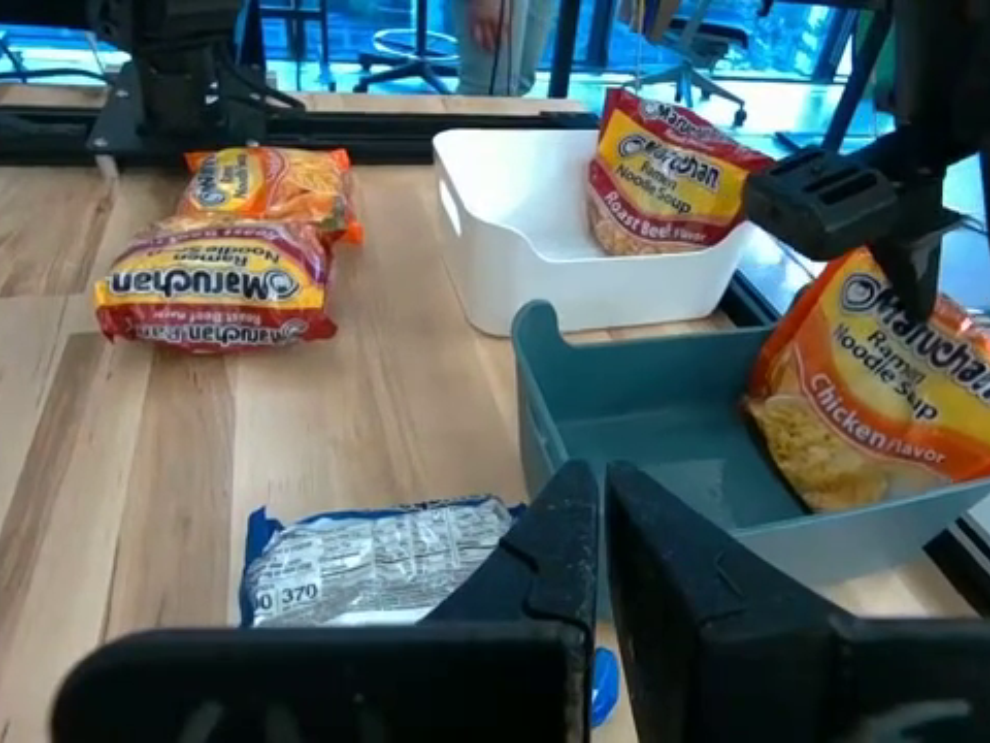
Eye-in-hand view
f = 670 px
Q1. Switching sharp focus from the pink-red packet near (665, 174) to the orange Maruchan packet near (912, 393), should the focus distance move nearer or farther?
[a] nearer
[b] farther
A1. a

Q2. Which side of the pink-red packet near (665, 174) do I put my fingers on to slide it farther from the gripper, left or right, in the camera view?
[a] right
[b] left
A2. b

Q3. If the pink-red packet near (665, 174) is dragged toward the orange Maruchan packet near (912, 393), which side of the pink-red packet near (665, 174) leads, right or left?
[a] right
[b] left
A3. a

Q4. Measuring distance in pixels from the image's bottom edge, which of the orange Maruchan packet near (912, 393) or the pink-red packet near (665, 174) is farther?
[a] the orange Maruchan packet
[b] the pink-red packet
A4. b

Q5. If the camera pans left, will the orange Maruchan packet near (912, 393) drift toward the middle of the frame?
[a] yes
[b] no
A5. b

